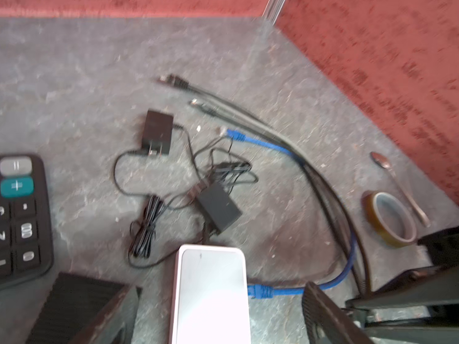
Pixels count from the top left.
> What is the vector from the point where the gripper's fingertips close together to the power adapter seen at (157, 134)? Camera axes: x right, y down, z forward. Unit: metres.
(-0.077, -0.101, 0.167)
